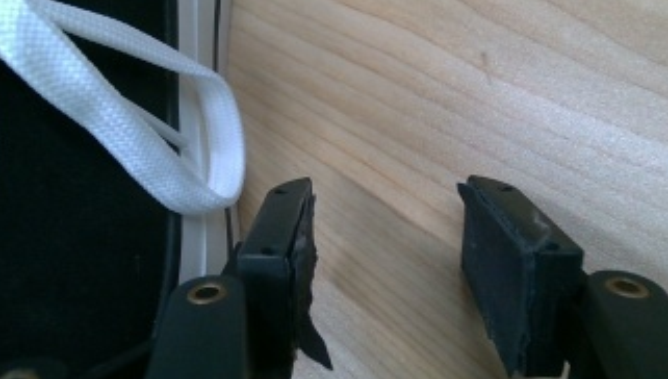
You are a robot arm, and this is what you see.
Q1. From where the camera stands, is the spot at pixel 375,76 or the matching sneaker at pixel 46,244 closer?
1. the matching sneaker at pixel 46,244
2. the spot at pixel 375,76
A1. 1

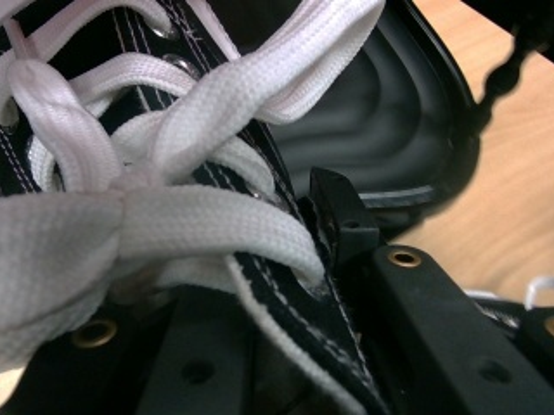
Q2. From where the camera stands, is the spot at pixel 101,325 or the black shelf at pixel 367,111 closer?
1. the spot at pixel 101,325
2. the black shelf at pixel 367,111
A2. 1

